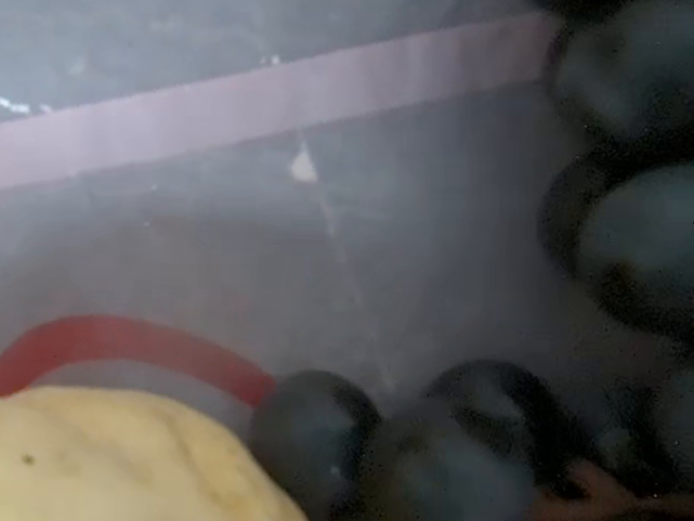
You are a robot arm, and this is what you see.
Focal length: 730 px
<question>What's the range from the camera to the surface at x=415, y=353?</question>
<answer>4.9 in</answer>
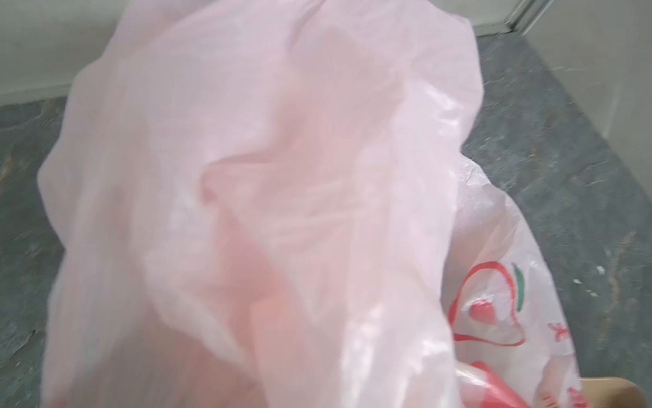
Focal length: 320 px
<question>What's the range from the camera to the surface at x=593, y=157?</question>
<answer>18.9 in</answer>
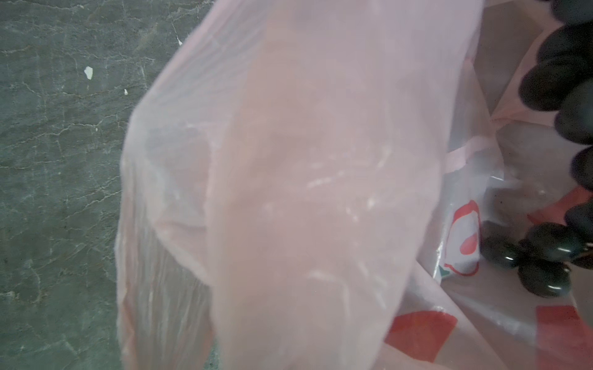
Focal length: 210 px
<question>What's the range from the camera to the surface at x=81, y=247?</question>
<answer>5.4 in</answer>
